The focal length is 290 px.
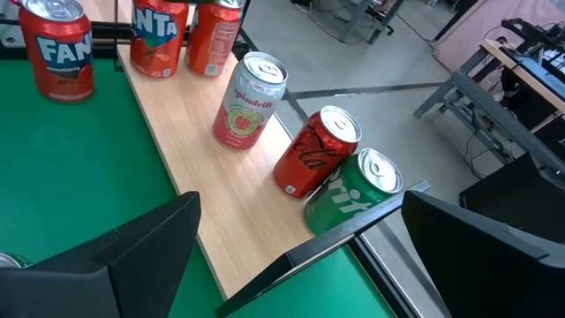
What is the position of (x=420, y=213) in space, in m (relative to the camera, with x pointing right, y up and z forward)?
(0.048, -0.019, 0.097)

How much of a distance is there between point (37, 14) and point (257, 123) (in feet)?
0.842

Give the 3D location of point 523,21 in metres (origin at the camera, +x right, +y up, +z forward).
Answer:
(2.031, 1.118, 2.354)

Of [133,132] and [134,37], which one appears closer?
[134,37]

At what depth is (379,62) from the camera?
3125mm

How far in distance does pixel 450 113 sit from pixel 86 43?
3446 millimetres

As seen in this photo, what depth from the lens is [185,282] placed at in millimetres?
313

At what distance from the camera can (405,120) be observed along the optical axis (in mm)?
2576

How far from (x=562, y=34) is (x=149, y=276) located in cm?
324.8

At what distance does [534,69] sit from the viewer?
2214mm

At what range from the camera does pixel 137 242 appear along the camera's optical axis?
2.60 inches

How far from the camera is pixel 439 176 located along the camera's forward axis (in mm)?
2249

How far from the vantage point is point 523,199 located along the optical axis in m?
1.836

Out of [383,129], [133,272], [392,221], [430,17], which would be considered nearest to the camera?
[133,272]

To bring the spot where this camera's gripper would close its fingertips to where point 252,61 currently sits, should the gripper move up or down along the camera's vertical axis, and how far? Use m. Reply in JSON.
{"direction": "up", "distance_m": 0.127}

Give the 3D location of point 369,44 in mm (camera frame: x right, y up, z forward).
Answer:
(1048, 1306, 3338)

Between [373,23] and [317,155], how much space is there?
3480 millimetres

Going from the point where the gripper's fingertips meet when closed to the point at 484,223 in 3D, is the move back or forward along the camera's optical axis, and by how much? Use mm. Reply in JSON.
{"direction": "back", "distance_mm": 32}

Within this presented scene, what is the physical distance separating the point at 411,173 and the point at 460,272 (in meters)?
2.235

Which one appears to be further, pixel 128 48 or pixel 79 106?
pixel 128 48

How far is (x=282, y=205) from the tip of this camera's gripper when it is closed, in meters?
0.268

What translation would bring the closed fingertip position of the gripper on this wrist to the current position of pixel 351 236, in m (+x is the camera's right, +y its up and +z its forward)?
(0.046, -0.045, 0.117)

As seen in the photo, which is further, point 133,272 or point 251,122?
point 251,122

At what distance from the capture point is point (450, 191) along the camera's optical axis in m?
2.185

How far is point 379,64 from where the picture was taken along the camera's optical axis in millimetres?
3075

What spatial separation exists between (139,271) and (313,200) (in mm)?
303

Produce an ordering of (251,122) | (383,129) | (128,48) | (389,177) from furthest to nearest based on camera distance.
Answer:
(383,129) → (128,48) → (251,122) → (389,177)
